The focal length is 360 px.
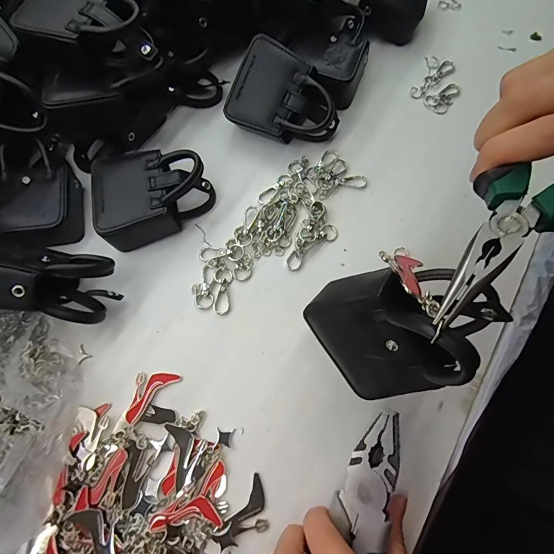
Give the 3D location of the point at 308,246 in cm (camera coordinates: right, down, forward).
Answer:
(2.7, -2.6, 30.5)

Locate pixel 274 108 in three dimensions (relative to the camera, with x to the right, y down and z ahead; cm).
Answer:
(-0.2, -15.0, 31.8)

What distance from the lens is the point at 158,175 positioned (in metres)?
0.300

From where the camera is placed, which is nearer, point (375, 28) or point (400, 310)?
point (400, 310)

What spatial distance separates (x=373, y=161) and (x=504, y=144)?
0.168 metres

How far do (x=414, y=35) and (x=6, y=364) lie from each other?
0.493 meters

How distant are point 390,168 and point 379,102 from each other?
0.265ft

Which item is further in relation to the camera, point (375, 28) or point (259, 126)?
point (375, 28)

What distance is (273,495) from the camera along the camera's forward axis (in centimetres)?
24.5

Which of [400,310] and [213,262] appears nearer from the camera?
[400,310]

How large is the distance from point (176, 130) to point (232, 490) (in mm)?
327

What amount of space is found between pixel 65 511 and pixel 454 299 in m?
0.281

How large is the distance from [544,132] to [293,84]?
21.1cm

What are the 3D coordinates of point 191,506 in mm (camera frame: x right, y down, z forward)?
(-57, 154, 240)

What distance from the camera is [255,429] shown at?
262mm

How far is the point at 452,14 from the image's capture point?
0.398 metres

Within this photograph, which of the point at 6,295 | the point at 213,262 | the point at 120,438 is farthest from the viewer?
the point at 213,262

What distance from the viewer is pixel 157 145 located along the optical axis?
0.365 m

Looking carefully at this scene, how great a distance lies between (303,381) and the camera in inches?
10.70

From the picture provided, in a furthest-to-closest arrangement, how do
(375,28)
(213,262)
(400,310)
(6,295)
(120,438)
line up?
(375,28) → (213,262) → (120,438) → (6,295) → (400,310)

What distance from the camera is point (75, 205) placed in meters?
0.322

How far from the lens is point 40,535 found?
243 mm

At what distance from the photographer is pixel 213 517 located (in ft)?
0.783
